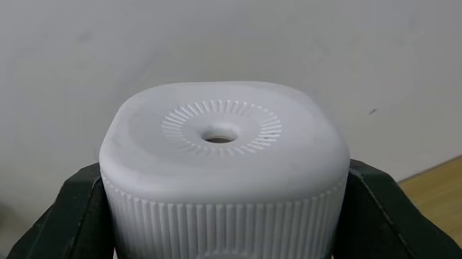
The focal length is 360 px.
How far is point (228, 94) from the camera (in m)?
0.100
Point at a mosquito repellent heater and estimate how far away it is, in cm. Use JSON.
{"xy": [223, 185], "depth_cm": 6.4}
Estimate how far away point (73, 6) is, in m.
0.229
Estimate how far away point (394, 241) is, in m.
0.061
